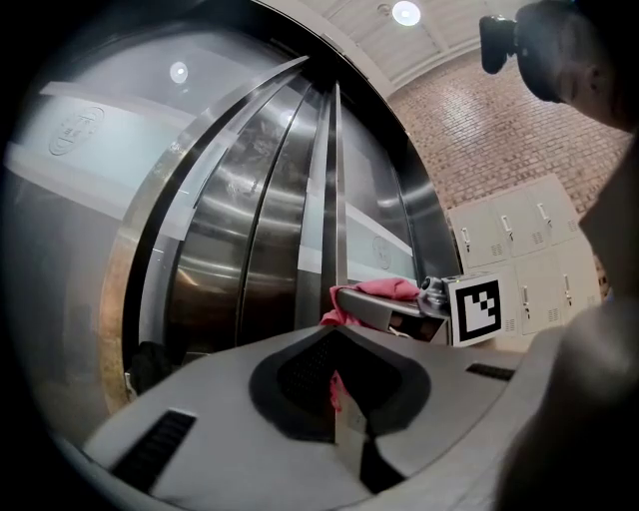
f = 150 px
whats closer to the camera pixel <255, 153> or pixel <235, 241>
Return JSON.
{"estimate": "pixel <235, 241>"}

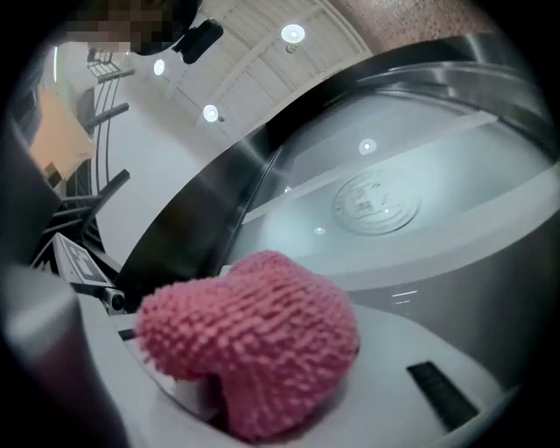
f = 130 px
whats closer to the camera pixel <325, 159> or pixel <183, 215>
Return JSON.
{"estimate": "pixel <325, 159>"}

